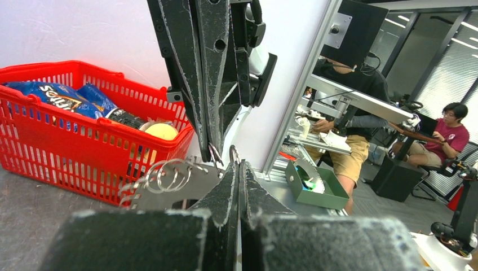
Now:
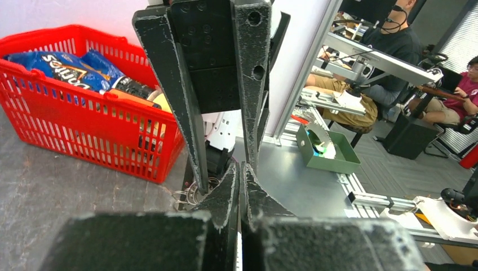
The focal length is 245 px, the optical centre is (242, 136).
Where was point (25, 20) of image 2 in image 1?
[28, 56]
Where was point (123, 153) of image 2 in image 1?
[110, 182]
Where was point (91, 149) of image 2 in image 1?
[76, 177]
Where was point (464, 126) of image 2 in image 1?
[446, 168]
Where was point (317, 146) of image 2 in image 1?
[306, 182]
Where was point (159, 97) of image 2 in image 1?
[151, 128]
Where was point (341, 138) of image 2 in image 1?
[329, 174]
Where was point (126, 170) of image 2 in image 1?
[111, 201]
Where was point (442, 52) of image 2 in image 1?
[417, 100]
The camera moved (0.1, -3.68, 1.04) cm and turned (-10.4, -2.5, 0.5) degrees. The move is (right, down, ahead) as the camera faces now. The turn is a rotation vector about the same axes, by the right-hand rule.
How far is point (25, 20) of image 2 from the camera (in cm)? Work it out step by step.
Match in image 1: (28, 56)
Lens distortion: small
Without the rotation = (28, 56) rotated by (10.4, 2.5, -0.5) degrees = (30, 9)
Shift in y = 9 − 20 = -11 px
Pixels from centre = 9 − 136 = -127 px
Depth = (focal length × move down − pixels from centre × move ahead) / shift = (245 × (-3.68) − (-127) × 1.04) / (-11) = (-901.6 − (-132.08)) / (-11) = -769.52 / (-11) = 70.0 cm
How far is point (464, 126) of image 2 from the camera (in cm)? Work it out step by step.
Match in image 1: (446, 168)
Lens distortion: small
Without the rotation = (446, 168) rotated by (10.4, 2.5, -0.5) degrees = (463, 122)
Shift in y = 122 − 126 = -4 px, too small to triangulate
Depth by eye ≈ 306.1 cm
